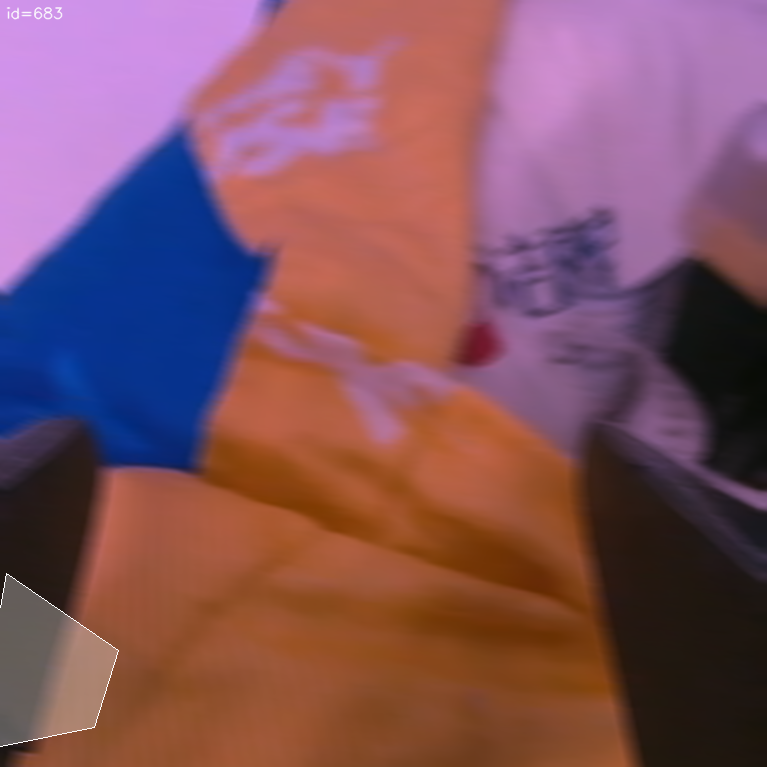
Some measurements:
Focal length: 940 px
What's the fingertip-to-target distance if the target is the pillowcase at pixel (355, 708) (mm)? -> It's 53 mm.
